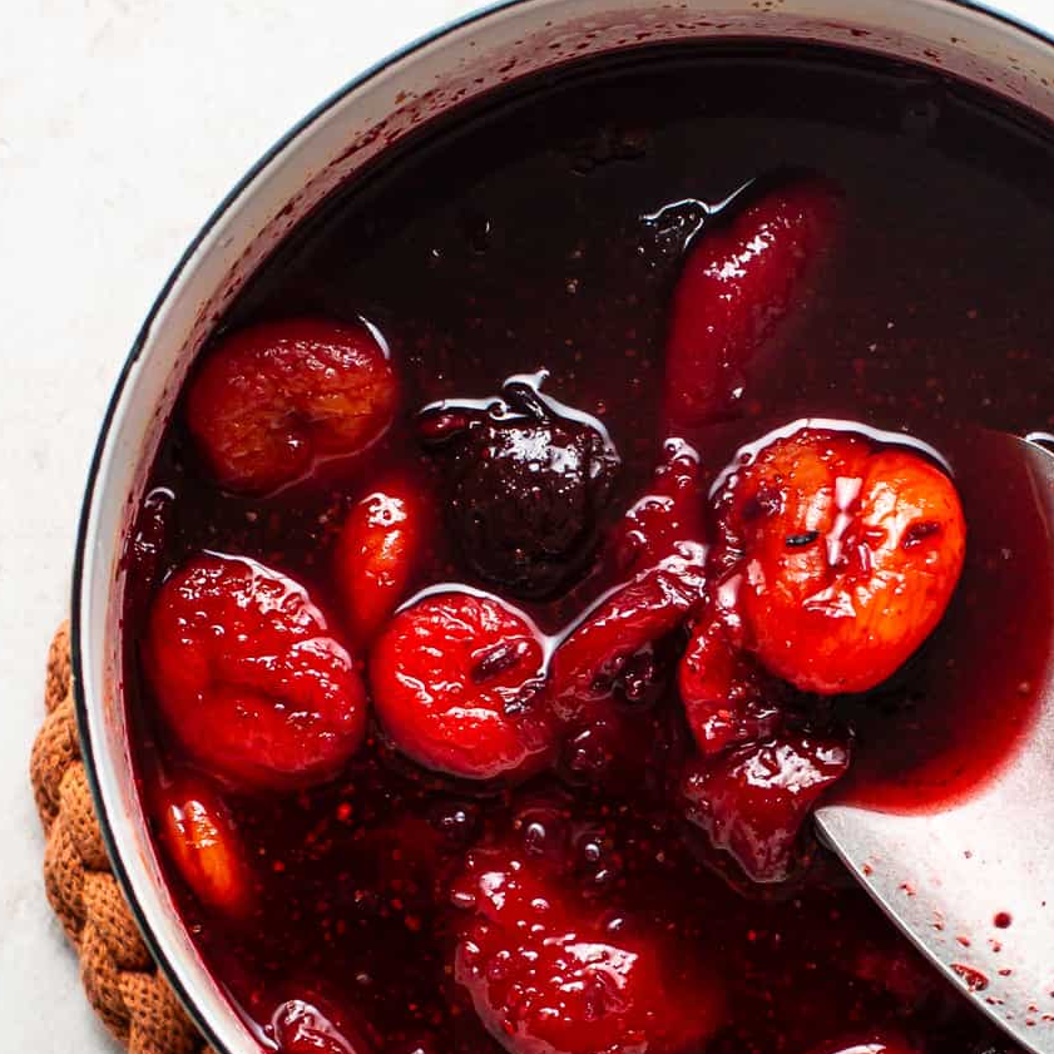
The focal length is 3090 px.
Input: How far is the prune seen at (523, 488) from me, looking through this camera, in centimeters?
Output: Its depth is about 38 centimeters.
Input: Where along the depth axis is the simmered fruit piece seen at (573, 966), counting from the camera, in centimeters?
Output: 39 centimeters.
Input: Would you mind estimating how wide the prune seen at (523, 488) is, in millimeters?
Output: I'd put it at 26 millimeters.
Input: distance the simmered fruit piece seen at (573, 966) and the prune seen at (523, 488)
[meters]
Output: I'd say 0.06 meters.
